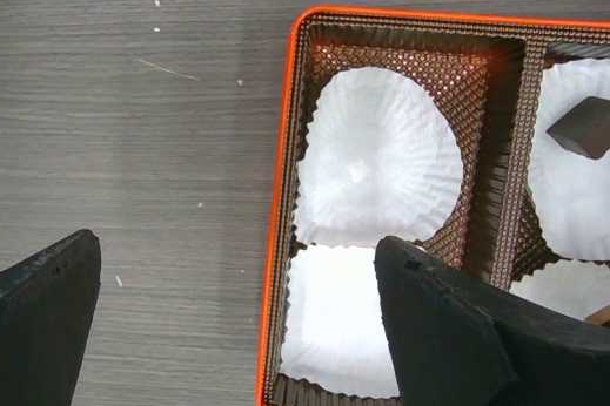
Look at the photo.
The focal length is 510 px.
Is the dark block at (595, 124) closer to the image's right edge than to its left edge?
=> yes
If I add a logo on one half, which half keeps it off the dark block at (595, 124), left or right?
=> left
